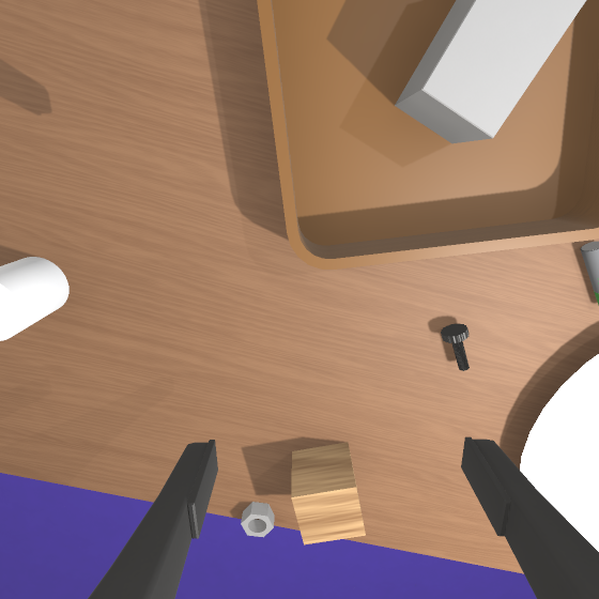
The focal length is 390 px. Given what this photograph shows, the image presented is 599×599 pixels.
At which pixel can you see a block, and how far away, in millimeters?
(484, 64), 188 millimeters

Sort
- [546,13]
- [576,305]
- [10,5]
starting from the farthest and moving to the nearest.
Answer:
[576,305]
[10,5]
[546,13]

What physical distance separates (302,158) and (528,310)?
0.669ft

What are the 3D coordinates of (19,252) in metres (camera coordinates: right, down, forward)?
(-0.200, -0.033, 0.278)

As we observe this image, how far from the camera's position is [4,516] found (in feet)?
4.31

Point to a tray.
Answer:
(402,166)

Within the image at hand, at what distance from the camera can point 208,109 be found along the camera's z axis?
248 mm

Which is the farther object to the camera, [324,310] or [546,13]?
[324,310]

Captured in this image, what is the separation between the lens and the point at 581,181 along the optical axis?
0.26 meters

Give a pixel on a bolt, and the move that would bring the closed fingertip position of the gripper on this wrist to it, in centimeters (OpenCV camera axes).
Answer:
(457, 338), offset (10.4, -1.3, 17.6)

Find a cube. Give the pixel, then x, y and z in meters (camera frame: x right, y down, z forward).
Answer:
(325, 494), at (0.020, 0.146, 0.290)

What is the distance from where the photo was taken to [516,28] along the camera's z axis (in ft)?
0.60

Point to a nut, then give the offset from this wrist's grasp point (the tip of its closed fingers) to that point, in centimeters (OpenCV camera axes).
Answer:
[258,524], offset (-4.9, 16.6, 25.3)

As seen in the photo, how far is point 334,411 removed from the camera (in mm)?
323

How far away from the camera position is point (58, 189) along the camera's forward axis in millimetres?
264

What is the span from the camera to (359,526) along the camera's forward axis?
0.30m

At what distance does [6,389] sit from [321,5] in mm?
362

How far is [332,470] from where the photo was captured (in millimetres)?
308

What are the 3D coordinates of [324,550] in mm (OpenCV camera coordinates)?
(89, 889, 1375)

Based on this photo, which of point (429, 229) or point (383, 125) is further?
point (429, 229)

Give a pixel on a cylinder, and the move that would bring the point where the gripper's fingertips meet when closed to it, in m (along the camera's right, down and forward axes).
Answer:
(29, 293), offset (-0.182, -0.045, 0.141)

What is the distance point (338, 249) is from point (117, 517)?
1464 millimetres

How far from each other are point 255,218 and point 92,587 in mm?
1772
